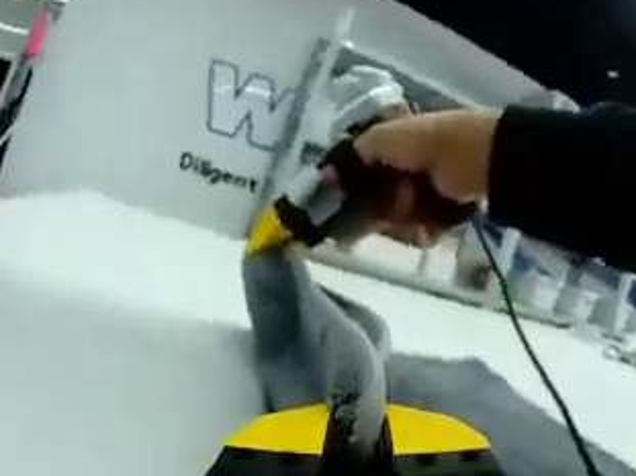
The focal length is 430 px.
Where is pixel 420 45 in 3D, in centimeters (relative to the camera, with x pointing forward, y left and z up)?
(296.2, -75.2, 143.8)

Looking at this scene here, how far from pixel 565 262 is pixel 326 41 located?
2952 millimetres

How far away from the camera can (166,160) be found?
2.596 metres

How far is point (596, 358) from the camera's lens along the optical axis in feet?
2.938

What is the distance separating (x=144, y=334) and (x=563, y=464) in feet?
1.084

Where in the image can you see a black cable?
(549,381)

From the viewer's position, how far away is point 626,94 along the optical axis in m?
2.859

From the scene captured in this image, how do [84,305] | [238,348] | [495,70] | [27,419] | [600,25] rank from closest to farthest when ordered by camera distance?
[27,419]
[84,305]
[238,348]
[600,25]
[495,70]

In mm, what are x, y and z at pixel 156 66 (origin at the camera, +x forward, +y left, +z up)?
(2469, 1043, 1070)

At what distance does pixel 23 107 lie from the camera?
2.178m

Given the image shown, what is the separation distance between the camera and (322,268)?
110.5 cm

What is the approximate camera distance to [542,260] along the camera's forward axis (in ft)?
11.668

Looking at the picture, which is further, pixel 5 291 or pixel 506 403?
pixel 506 403

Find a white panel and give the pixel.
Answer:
[160, 74]

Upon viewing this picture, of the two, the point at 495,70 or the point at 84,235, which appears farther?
the point at 495,70

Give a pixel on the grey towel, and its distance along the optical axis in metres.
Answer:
(508, 411), 0.357 metres

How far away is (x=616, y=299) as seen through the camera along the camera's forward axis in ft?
10.159

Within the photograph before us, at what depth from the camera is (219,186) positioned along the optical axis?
272.2 centimetres

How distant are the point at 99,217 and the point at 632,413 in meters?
0.899

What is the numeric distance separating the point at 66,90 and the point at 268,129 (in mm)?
1373
